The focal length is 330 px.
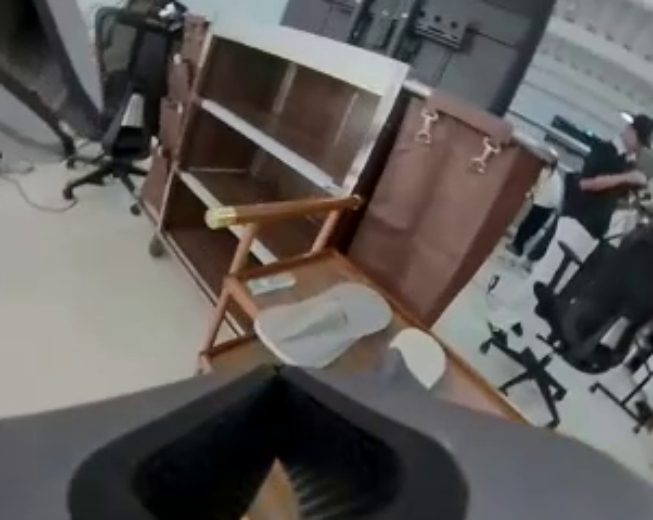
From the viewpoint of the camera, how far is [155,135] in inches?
54.10

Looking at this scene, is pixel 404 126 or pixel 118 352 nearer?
pixel 404 126

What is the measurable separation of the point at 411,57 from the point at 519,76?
0.44 m

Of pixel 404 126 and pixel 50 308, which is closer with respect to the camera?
pixel 404 126

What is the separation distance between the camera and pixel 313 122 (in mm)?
1226

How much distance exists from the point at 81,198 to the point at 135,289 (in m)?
0.71

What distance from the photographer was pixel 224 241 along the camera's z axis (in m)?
1.39

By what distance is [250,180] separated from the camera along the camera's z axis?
1323 mm

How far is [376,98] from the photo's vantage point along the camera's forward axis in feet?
3.46

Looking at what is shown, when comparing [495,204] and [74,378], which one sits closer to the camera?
[495,204]

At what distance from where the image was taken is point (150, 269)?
130.7 cm

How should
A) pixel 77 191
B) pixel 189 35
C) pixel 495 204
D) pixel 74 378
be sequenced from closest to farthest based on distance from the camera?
pixel 495 204, pixel 74 378, pixel 189 35, pixel 77 191

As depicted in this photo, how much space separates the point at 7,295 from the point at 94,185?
2.949 feet

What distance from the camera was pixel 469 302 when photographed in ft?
7.90

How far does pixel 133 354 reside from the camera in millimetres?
996

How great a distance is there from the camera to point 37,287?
0.96m

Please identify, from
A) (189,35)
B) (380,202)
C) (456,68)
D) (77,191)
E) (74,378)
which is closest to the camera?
(380,202)

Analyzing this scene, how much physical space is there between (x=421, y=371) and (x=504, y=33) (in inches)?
48.91

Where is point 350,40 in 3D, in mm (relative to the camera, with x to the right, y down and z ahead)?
(122, -905, 1177)

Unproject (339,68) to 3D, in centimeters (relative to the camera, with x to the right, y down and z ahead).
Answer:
(3.8, -42.3, 65.2)

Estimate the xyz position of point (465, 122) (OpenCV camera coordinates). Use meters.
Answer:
(0.258, -0.240, 0.545)

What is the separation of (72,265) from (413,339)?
4.246ft

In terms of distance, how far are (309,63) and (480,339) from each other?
1985 millimetres
